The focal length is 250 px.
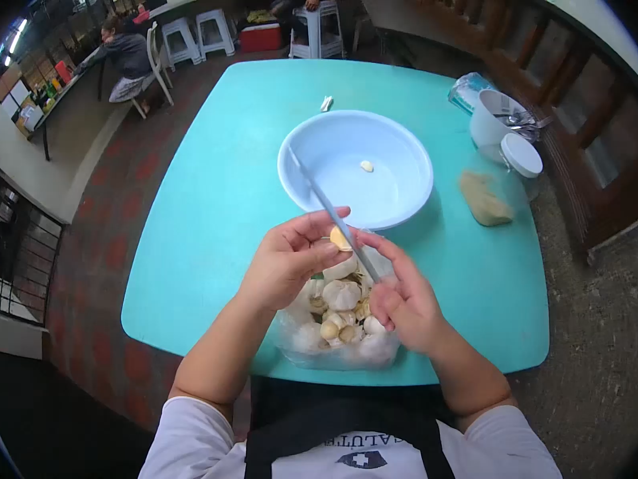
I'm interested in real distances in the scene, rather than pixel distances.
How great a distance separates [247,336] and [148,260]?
0.285 metres

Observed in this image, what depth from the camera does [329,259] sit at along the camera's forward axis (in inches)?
10.16

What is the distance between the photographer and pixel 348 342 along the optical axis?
0.965ft

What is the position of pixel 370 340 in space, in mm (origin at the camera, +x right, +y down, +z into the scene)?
(65, 127, 286)

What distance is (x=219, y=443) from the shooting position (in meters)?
0.185

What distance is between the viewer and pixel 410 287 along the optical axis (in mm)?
225

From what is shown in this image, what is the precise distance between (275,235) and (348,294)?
0.128 meters

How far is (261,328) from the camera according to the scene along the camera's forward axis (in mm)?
271

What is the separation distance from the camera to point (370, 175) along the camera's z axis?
1.549 ft

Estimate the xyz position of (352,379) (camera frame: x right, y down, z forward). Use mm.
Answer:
(50, 211, 324)

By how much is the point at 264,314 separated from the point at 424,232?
0.303m

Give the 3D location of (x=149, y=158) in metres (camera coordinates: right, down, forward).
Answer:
(-1.239, -0.602, 1.412)

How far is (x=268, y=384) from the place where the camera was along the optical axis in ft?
1.301

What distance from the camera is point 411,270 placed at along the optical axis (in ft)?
0.742

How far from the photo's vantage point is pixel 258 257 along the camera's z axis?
247 millimetres
